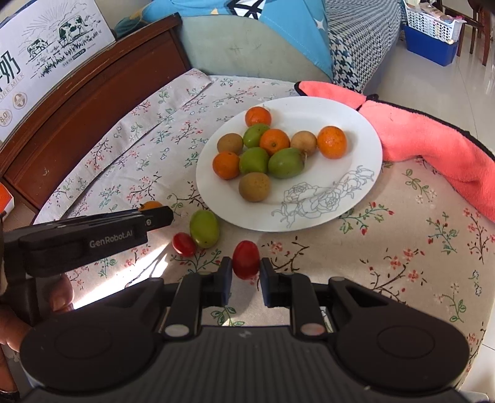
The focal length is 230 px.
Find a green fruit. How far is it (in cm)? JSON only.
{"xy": [286, 164], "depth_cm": 21.0}
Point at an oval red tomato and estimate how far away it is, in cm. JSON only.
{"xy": [246, 254], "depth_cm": 13.5}
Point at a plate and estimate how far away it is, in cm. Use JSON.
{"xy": [329, 188], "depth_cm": 20.2}
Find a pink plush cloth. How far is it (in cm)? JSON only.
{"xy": [408, 135], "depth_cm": 18.4}
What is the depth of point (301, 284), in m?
0.087
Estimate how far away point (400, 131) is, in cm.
19.3
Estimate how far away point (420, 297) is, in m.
0.135
